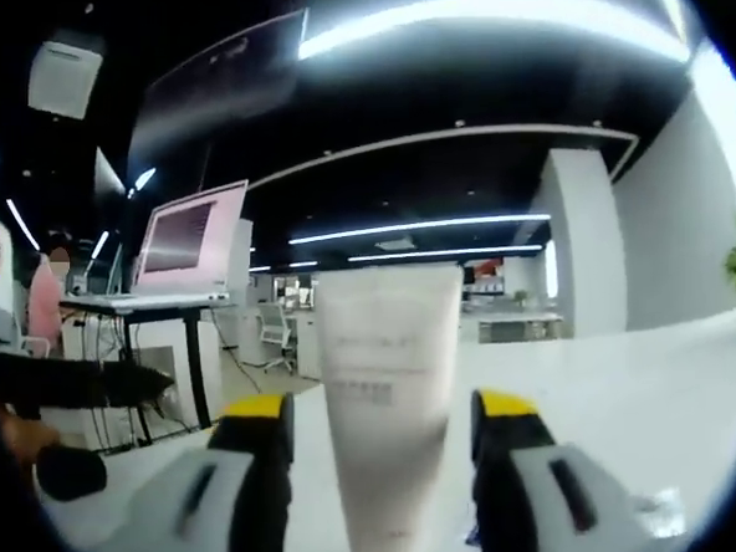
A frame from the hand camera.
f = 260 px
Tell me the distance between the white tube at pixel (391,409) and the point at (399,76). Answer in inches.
95.6 inches
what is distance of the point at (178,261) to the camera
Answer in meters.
0.444 meters
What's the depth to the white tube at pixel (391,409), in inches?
3.6 inches
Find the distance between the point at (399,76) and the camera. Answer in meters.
1.740 meters
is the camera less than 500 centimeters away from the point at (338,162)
Yes
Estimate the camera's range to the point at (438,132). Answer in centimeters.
231.1 centimeters
